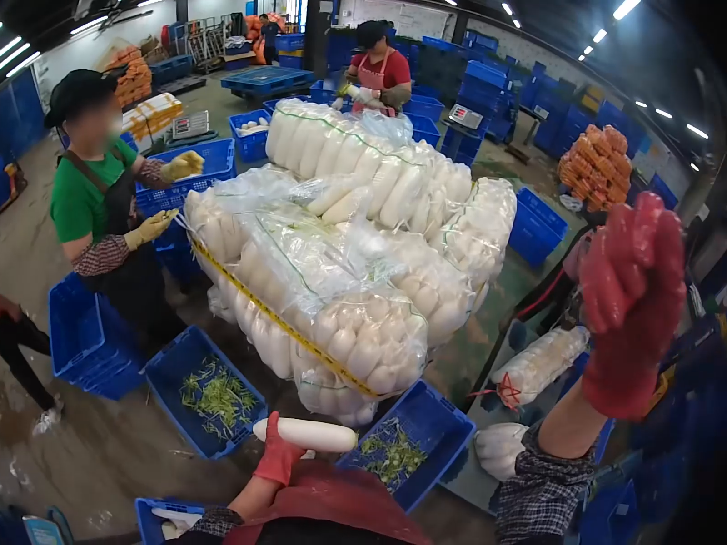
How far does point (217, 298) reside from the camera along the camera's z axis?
1181 mm

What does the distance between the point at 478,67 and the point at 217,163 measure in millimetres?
2526

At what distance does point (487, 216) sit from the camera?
3.639ft

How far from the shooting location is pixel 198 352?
1417 millimetres

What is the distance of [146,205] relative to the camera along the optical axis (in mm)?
1188

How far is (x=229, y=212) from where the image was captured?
32.61 inches

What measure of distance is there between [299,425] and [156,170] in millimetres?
955

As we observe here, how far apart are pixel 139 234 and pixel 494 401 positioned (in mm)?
1889

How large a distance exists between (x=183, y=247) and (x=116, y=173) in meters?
0.85

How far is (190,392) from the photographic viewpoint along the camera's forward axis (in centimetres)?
123.9

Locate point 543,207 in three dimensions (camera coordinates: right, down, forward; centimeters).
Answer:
(194.9, -69.7, 248.4)

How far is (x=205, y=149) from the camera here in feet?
4.88

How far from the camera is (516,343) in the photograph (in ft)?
5.46

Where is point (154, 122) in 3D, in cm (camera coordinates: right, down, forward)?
(-253.0, -190.1, 234.1)

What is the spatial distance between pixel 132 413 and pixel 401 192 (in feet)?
5.98

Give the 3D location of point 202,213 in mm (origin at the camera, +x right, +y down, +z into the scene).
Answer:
(-551, -210, 835)

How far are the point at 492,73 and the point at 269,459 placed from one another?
3208 mm

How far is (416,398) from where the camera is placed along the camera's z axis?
1.37 m
